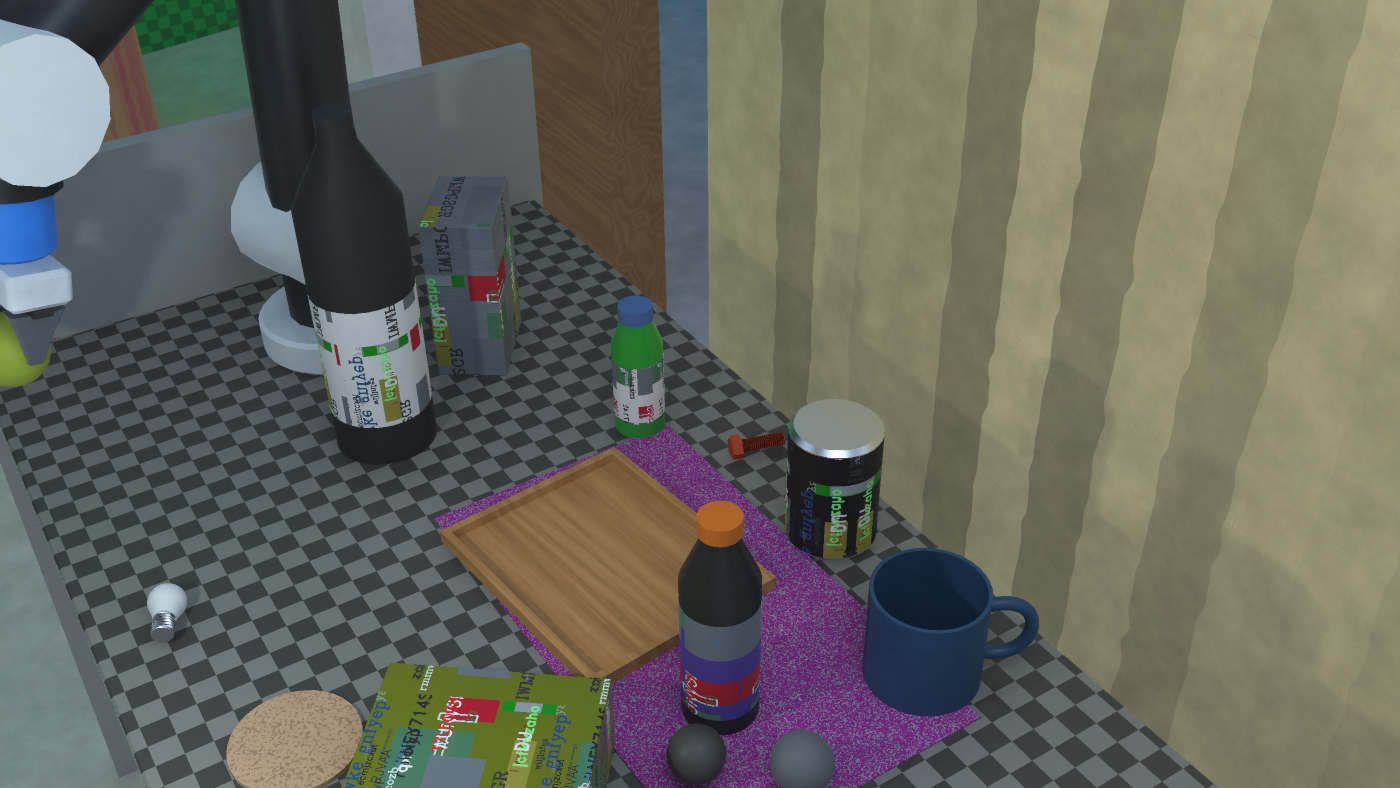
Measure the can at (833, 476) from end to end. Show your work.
True size ≈ 12.6 cm
Edge pixels: (829, 559), (838, 399)
Apparent size = √((838 − 829)² + (559 − 399)²) = 160 px
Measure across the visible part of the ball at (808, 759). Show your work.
True size ≈ 4.1 cm
Edge pixels: (770, 759), (834, 759)
Apparent size = 834 − 770 = 64 px
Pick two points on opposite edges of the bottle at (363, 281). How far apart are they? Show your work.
True size ≈ 8.6 cm
Edge pixels: (307, 293), (413, 272)
Apparent size = √((413 − 307)² + (293 − 272)²) = 108 px
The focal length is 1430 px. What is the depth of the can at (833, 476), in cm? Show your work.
Distance from the camera = focal length × true size / apparent size = 1430 × 12.6 / 160 = 112.6 cm
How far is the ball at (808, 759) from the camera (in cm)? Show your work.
Distance from the camera = focal length × true size / apparent size = 1430 × 4.1 / 64 = 91.6 cm
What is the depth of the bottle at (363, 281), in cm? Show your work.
Distance from the camera = focal length × true size / apparent size = 1430 × 8.6 / 108 = 113.9 cm
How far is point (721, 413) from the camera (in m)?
1.295
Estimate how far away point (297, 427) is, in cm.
128.4
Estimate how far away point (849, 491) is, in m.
1.087
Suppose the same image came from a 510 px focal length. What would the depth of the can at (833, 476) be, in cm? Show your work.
Distance from the camera = focal length × true size / apparent size = 510 × 12.6 / 160 = 40.2 cm
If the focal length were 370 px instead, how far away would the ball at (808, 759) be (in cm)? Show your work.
Distance from the camera = focal length × true size / apparent size = 370 × 4.1 / 64 = 23.7 cm
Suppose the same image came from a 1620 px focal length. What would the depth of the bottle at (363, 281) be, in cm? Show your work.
Distance from the camera = focal length × true size / apparent size = 1620 × 8.6 / 108 = 129.0 cm
